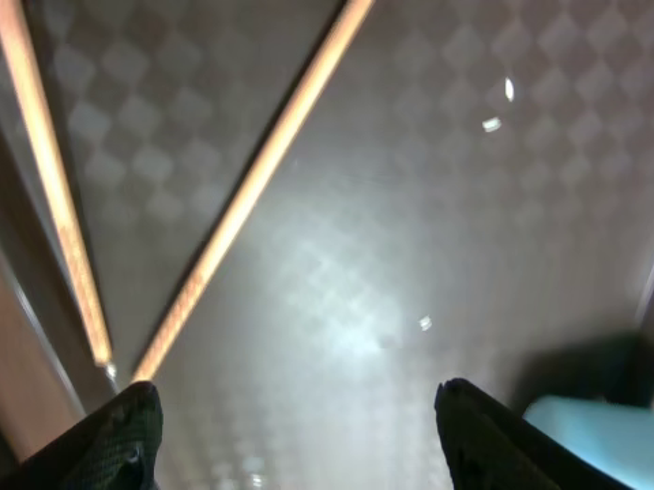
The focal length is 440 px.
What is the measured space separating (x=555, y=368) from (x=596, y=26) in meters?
0.176

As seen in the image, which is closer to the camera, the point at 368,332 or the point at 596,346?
the point at 368,332

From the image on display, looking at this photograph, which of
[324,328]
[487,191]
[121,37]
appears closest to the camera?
[121,37]

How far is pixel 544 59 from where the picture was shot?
0.537 feet

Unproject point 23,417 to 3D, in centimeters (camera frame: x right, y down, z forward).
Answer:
(-15.5, 8.8, 21.5)

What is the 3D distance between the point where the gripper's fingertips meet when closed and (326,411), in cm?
15.8

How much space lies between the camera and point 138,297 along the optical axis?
186 mm

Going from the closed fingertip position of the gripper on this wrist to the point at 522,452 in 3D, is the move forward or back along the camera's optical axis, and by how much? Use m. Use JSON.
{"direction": "back", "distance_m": 0.030}

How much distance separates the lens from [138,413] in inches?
3.17

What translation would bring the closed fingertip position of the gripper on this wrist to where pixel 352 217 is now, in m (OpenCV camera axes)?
(0.017, -0.045, 0.089)

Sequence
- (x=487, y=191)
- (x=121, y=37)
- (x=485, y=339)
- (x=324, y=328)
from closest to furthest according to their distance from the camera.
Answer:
(x=121, y=37), (x=487, y=191), (x=324, y=328), (x=485, y=339)

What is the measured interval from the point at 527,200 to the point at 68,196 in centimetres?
18.2

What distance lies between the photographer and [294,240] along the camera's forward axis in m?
0.185

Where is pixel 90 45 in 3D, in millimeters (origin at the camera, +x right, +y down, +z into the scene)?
(-76, -64, 136)

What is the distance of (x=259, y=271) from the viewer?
19.0 centimetres

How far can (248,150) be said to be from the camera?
162mm

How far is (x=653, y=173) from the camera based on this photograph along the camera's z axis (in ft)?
0.645

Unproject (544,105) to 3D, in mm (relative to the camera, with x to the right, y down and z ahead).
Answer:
(83, -53, 173)

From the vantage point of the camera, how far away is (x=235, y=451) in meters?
0.247

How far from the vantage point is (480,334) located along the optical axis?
0.230 m

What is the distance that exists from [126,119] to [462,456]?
0.468ft

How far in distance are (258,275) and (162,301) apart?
4.3 cm

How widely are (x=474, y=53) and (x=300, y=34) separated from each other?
0.204 ft

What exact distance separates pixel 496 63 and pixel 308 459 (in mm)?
228

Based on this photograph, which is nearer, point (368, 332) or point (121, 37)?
point (121, 37)

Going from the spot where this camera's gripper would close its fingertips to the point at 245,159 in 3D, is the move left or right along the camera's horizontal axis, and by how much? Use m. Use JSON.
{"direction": "left", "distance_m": 0.024}
